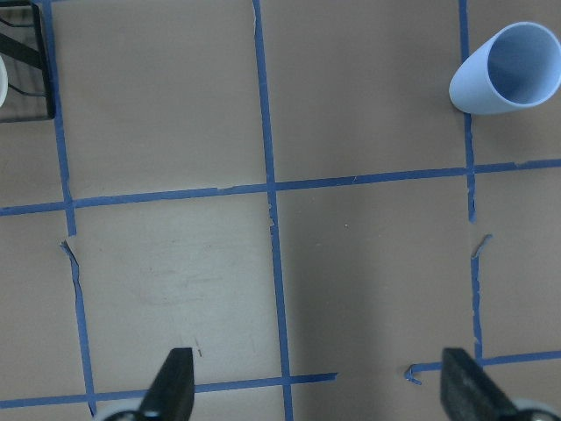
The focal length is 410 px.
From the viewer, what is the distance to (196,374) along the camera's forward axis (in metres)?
0.500

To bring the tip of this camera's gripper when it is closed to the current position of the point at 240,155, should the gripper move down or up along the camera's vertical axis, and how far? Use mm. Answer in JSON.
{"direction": "up", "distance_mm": 125}

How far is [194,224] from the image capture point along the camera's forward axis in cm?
48.7

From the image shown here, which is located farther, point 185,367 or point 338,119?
point 338,119

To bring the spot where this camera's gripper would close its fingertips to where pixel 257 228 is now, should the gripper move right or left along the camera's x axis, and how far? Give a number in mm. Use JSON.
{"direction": "left", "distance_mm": 43}

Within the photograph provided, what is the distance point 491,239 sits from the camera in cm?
49.6

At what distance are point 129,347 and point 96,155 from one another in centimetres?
23.5

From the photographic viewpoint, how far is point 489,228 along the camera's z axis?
0.495 meters

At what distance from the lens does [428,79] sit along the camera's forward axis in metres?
0.481

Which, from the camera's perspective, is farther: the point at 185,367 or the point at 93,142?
the point at 93,142

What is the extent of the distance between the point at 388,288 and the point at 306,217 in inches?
5.26

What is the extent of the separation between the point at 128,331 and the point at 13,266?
0.157 meters

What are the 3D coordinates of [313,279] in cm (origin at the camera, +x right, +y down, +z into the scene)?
(3.7, 8.2, 49.5)

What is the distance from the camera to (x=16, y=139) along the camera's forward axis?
475mm

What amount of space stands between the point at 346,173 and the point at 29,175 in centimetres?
37.5

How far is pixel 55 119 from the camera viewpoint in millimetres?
474

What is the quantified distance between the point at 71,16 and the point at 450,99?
17.79 inches

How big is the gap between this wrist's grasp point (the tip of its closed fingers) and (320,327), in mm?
351

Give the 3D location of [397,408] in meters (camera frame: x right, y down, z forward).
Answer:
(0.143, 0.245, 0.508)

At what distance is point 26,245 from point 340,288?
1.246 ft

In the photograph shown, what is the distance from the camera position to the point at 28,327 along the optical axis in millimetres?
491

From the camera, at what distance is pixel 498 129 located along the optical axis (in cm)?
48.8

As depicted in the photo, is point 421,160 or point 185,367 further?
point 421,160

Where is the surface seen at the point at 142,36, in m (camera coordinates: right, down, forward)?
(-0.162, -0.203, 0.470)

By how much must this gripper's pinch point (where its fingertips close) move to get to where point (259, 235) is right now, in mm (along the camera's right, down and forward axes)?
(-40, -29, 329)
